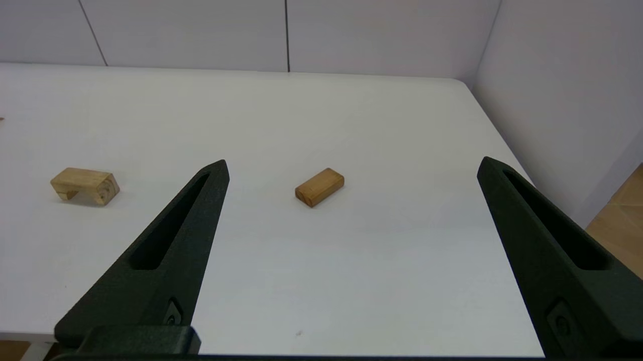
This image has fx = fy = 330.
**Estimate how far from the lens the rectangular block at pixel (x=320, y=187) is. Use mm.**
386 millimeters from the camera.

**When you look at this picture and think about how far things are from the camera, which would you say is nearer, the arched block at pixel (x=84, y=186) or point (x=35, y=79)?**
The nearer one is the arched block at pixel (x=84, y=186).

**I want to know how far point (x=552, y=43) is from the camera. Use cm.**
It's about 45.2 centimeters away.

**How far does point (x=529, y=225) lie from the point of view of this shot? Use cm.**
The camera is 9.1 centimeters from point (x=529, y=225).

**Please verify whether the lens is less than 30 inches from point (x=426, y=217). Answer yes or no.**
yes

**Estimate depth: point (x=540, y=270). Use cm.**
Close to 8.5 centimeters.

